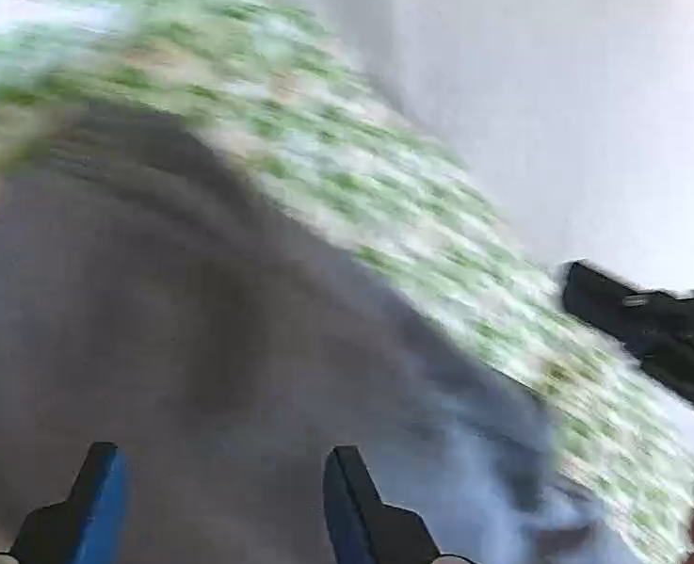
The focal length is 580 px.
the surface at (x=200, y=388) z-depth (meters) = 0.204
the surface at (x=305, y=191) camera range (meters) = 0.358
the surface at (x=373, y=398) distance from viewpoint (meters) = 0.253
